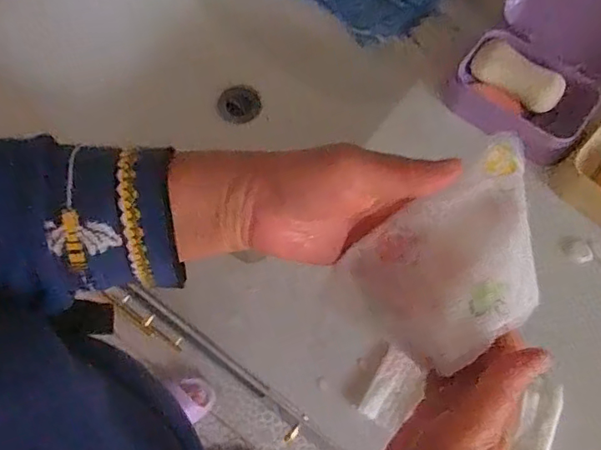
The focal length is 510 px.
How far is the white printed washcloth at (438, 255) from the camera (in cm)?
28.9
